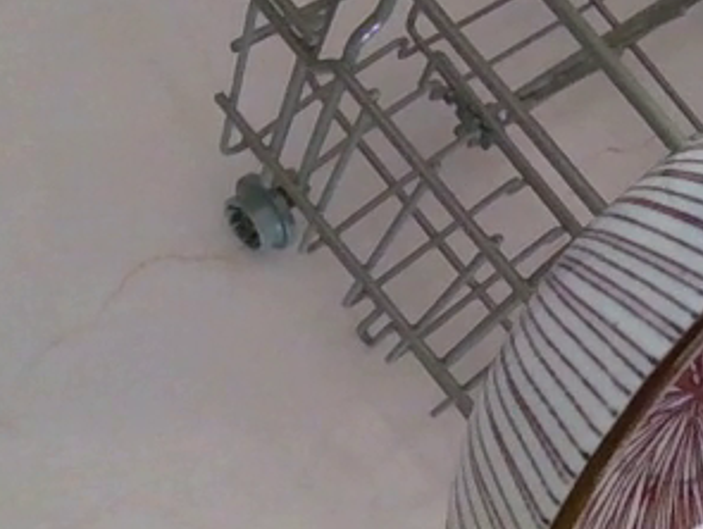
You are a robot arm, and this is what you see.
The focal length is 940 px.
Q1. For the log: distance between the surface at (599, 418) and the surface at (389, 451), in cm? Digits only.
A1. 34.8

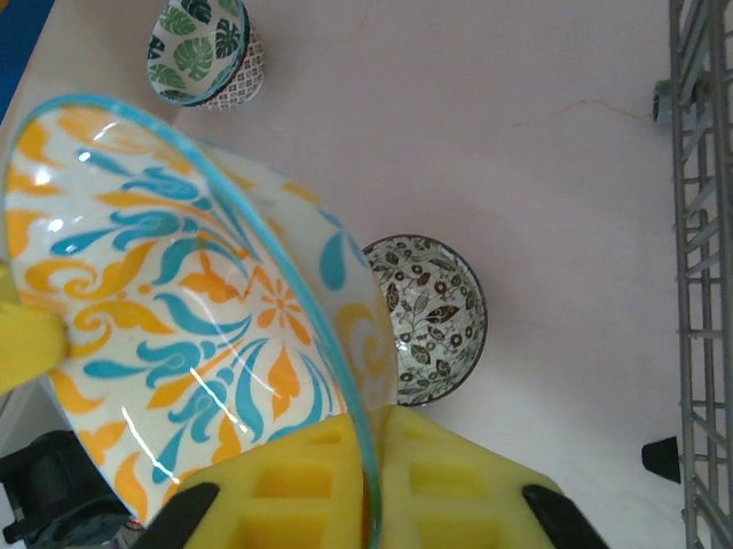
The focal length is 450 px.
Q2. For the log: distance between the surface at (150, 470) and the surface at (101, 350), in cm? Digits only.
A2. 4.0

